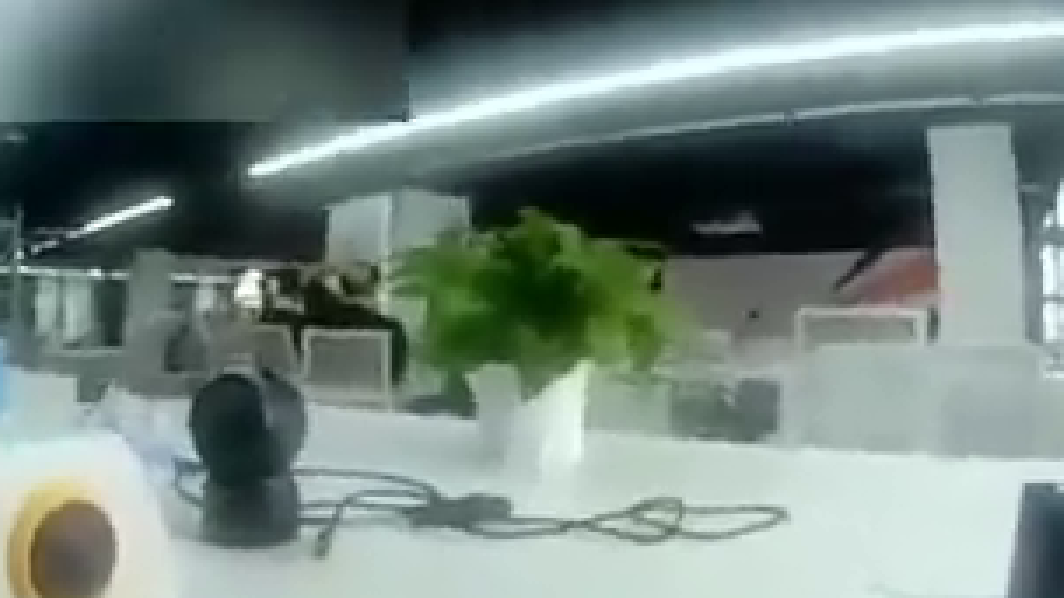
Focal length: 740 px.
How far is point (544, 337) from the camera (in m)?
0.830
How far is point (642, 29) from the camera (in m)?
3.452
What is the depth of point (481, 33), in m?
3.588
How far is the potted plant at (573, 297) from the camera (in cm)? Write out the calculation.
True span ≈ 26.6 cm
Endpoints: (463, 376), (643, 248)
Span in the image = √((643 - 463)² + (376 - 248)²) = 221 px
Depth = focal length · true span / span in the image = 740 · 26.6 / 221 = 89.1 cm
